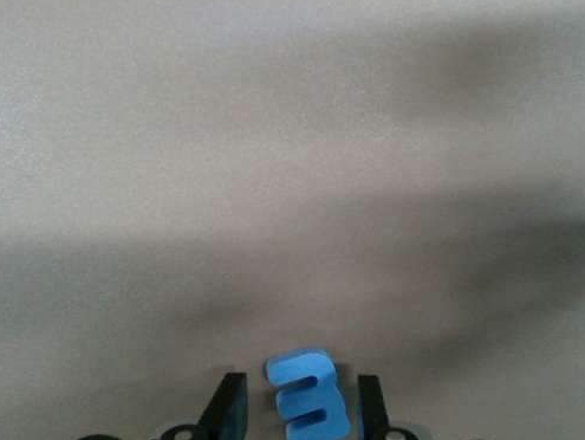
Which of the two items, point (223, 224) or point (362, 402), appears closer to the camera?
point (362, 402)

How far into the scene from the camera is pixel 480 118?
169 millimetres

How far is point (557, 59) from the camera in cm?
17.0

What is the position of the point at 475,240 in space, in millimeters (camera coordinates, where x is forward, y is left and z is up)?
(173, -72, -8)

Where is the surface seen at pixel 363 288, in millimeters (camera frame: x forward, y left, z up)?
(171, -27, -26)

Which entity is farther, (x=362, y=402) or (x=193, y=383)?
(x=193, y=383)

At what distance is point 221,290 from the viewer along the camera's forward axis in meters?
0.17

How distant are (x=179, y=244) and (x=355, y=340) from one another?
0.243 feet

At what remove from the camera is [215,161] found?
0.16 meters

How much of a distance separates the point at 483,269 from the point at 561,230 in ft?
0.12

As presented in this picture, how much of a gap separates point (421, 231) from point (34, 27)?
0.481 feet

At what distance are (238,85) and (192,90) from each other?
1.5cm

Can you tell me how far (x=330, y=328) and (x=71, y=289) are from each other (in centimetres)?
9.2

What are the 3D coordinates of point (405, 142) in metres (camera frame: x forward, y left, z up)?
(0.168, -0.042, 0.028)

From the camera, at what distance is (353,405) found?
0.573ft

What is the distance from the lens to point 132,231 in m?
0.16

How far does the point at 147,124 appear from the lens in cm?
15.9

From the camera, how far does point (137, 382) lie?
0.547 ft

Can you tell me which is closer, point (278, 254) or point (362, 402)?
point (362, 402)

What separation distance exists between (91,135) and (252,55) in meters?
0.06

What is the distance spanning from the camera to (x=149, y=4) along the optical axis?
0.16 m
